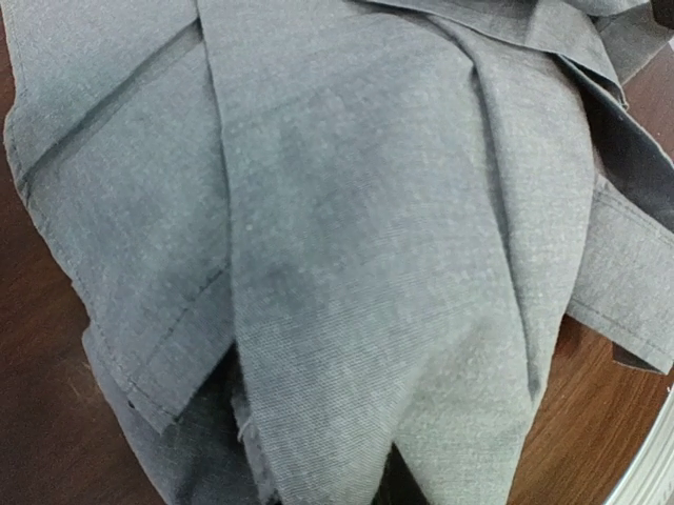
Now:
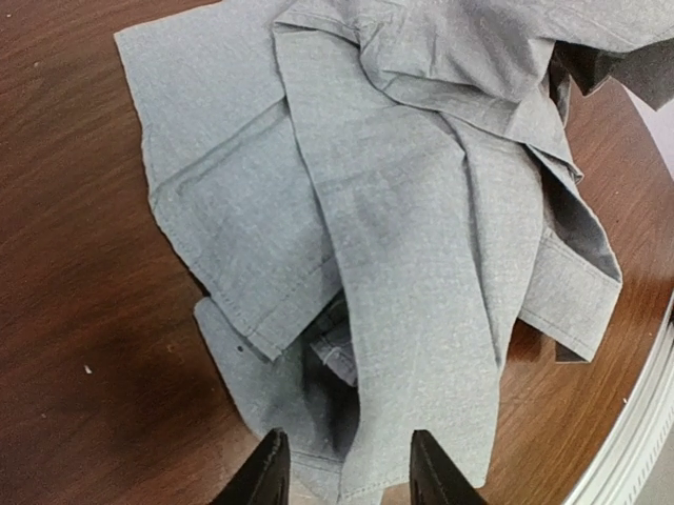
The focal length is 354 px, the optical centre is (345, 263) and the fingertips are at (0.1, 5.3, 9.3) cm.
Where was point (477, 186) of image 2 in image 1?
[497, 111]
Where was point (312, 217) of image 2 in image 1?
[211, 185]
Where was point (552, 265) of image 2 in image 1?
[611, 232]
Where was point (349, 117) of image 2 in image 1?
[294, 29]
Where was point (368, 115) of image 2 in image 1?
[323, 25]
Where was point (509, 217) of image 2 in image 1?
[547, 159]
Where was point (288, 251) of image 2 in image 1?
[168, 253]
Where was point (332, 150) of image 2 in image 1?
[260, 72]
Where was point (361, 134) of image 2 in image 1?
[310, 48]
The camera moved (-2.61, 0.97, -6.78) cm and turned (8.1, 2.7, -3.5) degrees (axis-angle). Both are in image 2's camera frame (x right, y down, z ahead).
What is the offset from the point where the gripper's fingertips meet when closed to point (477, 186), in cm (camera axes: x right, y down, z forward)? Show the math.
In image 1: (497, 111)
Lens distortion: too large to triangulate
Depth by eye ≈ 17.9 cm
Right of the camera ≈ 7.1 cm
Down from the camera ≈ -4.1 cm
From the fingertips = (right, down, depth) - fingertips = (7.1, -4.1, 17.9) - (0.1, 5.3, 9.3) = (7.0, -9.4, 8.6) cm
Is that point where the fingertips would close? no
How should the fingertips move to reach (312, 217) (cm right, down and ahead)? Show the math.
In image 1: (211, 185)
Lens distortion: small
With the camera's turn undone = (211, 185) rotated by (-8.1, -2.7, 3.5) degrees = (198, 227)
Disparity in x = 198 - 312 = -114 px
Pixels from centre = 198 - 345 = -147 px
Depth = (focal length * move right - pixels from centre * move ahead) / disparity = (354 * (-2.61) - (-147) * (-6.78)) / (-114) = (-923.94 - 996.66) / (-114) = -1920.6 / (-114) = 16.8 cm
Right of the camera = (x - centre x) * depth / focal length = (312 - 345) * 16.8 / 354 = -1.6 cm
Down from the camera = (y - centre y) * depth / focal length = (217 - 263) * 16.8 / 354 = -2.2 cm
From the fingertips = (right, down, depth) - fingertips = (-1.6, -2.2, 16.8) - (0.1, 5.3, 9.3) = (-1.7, -7.5, 7.5) cm
Is that point where the fingertips would close? no
